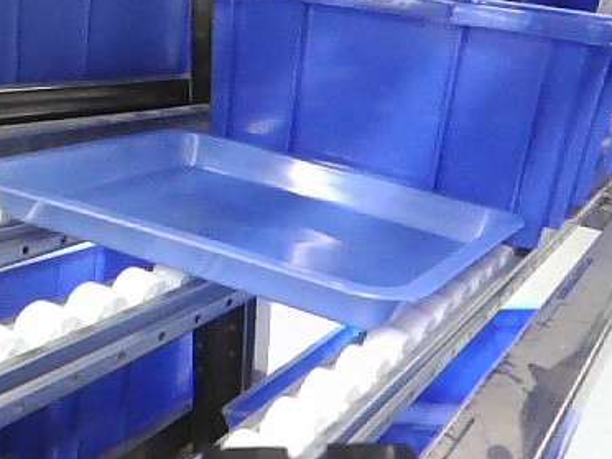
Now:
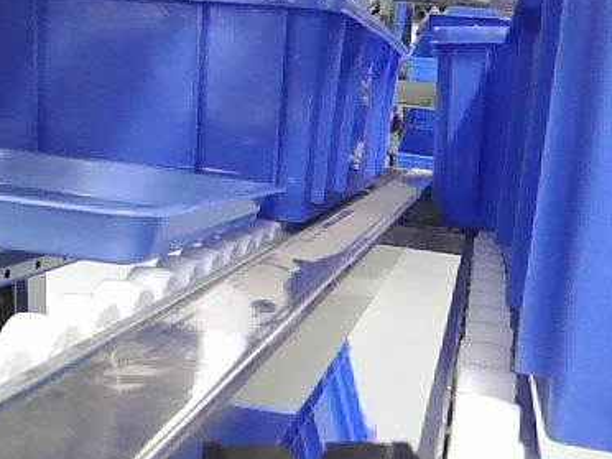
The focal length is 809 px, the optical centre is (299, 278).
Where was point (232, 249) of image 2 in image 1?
[464, 290]
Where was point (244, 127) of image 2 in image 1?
[489, 150]
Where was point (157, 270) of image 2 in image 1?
[393, 332]
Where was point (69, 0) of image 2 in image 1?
[333, 14]
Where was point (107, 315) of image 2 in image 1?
[350, 400]
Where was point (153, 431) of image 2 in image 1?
out of view
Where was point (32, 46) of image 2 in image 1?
[293, 52]
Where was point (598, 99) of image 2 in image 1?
out of view
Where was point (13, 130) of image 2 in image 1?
[270, 125]
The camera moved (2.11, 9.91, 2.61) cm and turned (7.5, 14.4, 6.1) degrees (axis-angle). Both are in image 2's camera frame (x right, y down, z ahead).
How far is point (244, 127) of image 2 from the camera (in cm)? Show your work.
In image 1: (489, 150)
Lens distortion: small
With the camera's turn undone = (489, 150) rotated by (-7.5, -14.4, -6.1) degrees = (273, 251)
Shift in y = 251 - 127 = 124 px
Pixels from centre = 251 - 278 = -27 px
Depth = (focal length * move down - pixels from centre * move ahead) / shift = (809 * 9.91 - (-27) * 2.61) / 124 = (8017.19 - (-70.47)) / 124 = 8087.66 / 124 = 65.2 cm
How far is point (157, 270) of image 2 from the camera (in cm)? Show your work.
In image 1: (393, 332)
Lens distortion: small
With the camera's turn undone = (393, 332) rotated by (-7.5, -14.4, -6.1) degrees = (200, 441)
Shift in y = 441 - 270 = 171 px
Pixels from centre = 441 - 278 = 163 px
Depth = (focal length * move down - pixels from centre * move ahead) / shift = (809 * 9.91 - 163 * 2.61) / 171 = (8017.19 - 425.43) / 171 = 7591.76 / 171 = 44.4 cm
